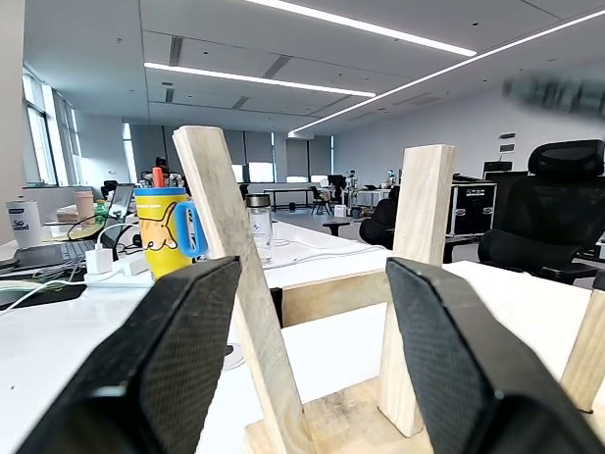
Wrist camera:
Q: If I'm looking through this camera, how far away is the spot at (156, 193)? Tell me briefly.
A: About 0.519 metres.
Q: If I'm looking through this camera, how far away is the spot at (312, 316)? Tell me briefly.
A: About 0.185 metres.
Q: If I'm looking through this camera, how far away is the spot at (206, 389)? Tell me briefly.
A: About 0.072 metres.
